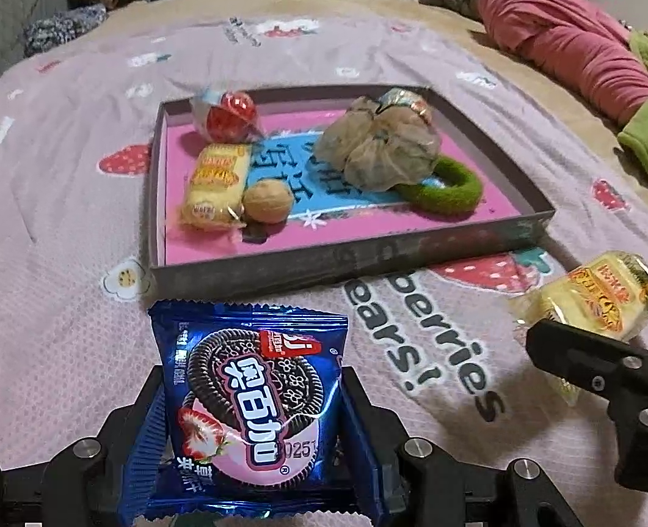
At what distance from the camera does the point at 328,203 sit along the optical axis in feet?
0.92

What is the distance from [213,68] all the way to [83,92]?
185mm

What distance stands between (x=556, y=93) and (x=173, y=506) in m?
0.87

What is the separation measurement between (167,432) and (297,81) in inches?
16.99

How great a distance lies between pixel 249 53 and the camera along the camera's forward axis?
0.50m

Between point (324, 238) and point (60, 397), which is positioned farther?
point (324, 238)

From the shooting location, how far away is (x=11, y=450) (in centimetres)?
12.1

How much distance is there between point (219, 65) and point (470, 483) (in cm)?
53.0

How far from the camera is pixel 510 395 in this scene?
18.2 cm

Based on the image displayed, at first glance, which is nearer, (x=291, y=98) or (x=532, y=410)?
(x=532, y=410)

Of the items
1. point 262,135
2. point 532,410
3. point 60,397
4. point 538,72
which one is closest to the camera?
point 60,397

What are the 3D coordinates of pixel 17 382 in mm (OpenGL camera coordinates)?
(-164, -65, -148)

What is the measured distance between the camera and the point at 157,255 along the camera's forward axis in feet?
0.69

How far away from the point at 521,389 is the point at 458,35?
994mm

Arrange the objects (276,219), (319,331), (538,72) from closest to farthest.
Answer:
(319,331) < (276,219) < (538,72)

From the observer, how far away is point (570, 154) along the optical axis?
15.84 inches

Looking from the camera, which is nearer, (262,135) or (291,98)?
(262,135)

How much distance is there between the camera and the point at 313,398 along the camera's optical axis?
103 millimetres

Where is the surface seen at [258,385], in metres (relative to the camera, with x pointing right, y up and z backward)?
(-0.018, -0.035, -0.103)

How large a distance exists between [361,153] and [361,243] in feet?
0.29

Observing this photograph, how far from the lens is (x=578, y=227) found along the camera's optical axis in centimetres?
29.4

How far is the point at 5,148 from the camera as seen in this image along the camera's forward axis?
1.004 feet

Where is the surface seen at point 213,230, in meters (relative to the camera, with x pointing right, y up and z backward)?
(-0.074, 0.023, -0.245)
